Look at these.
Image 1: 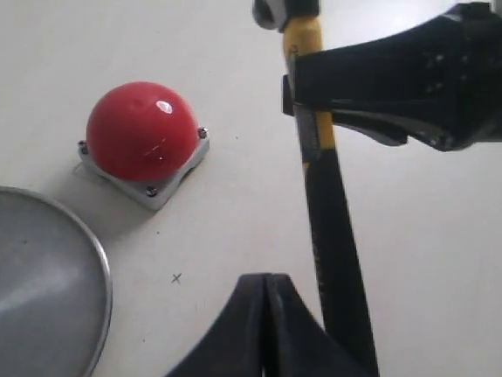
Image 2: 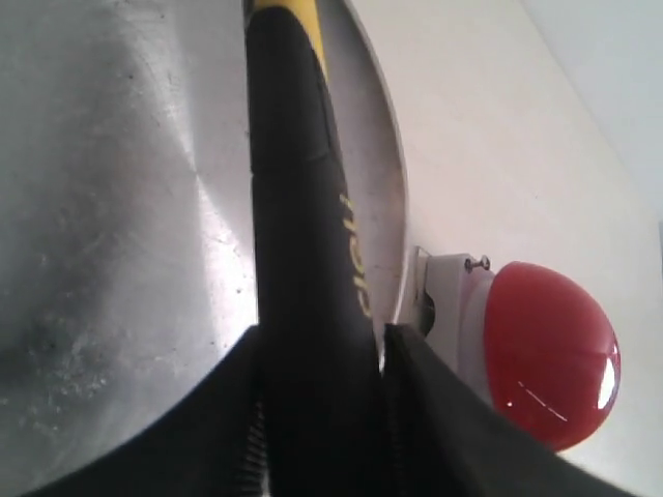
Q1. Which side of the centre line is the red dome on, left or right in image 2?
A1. right

